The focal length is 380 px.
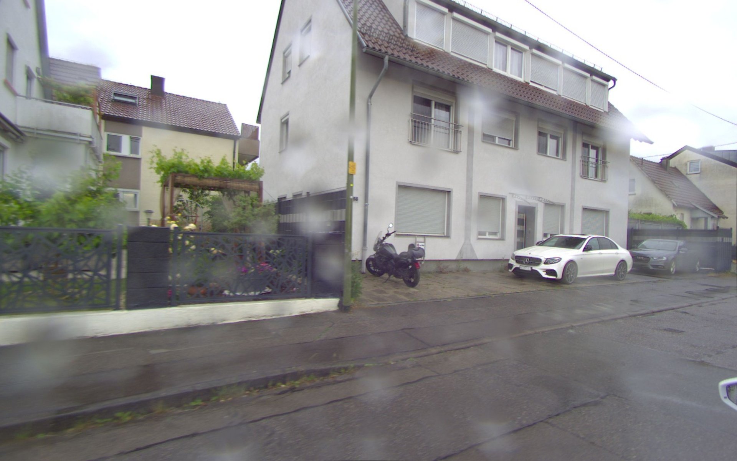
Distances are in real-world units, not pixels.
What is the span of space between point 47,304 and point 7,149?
7.90 meters

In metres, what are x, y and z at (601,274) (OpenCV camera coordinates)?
(8.03, 1.38, 13.16)

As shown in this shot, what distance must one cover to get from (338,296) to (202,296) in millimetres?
2288

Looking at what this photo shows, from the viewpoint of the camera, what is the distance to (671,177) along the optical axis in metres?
30.3

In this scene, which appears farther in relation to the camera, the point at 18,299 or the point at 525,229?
the point at 525,229

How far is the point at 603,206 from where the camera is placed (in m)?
17.9

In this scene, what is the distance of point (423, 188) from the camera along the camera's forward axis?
40.7ft

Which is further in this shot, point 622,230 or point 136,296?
point 622,230

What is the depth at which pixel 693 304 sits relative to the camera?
28.8 ft

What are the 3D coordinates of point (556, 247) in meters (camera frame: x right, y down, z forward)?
(5.59, 0.43, 11.40)

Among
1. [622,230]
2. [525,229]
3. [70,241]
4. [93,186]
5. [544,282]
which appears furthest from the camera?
[622,230]

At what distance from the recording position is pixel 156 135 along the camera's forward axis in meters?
20.2

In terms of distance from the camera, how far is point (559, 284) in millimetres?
10484

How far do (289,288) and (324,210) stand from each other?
5.71 feet

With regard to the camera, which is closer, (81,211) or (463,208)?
(81,211)

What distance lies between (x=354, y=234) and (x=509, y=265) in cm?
500

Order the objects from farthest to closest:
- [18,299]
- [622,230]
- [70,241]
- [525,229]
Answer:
[622,230], [525,229], [70,241], [18,299]

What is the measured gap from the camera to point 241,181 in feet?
33.2

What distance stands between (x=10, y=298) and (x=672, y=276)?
721 inches

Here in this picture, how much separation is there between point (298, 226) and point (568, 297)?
21.4ft

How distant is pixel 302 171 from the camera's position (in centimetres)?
1356

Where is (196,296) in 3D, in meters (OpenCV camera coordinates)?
(-2.94, 1.01, 6.36)

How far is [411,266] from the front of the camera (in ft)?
28.7
